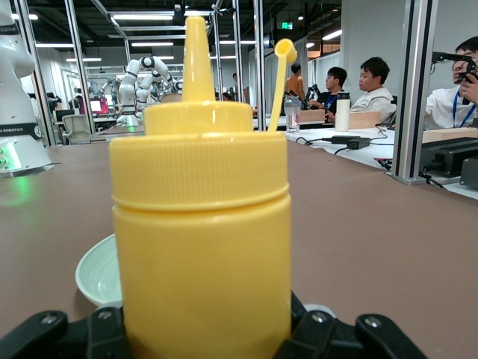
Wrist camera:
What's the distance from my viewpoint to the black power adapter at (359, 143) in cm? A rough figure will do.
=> About 105 centimetres.
